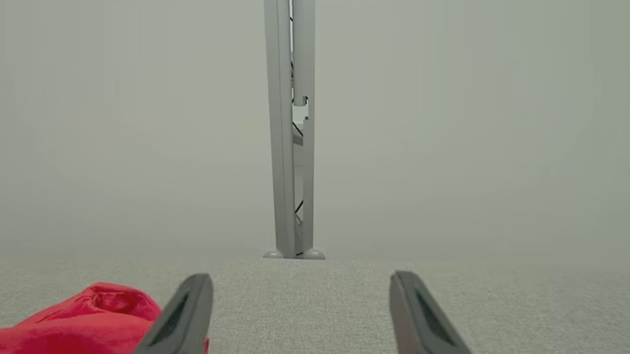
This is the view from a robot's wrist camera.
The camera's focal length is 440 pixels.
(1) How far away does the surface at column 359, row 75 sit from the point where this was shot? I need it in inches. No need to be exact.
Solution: 28 inches
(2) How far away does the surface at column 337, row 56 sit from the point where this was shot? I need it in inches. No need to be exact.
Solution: 28 inches
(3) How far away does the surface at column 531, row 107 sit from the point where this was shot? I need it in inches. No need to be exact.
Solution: 27 inches
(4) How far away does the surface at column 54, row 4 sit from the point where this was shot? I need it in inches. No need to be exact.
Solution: 27 inches
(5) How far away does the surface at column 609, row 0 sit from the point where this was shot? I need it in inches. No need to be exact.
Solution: 26 inches
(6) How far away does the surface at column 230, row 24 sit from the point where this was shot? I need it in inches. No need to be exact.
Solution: 27 inches
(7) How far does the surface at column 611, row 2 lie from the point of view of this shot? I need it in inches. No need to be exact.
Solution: 26 inches
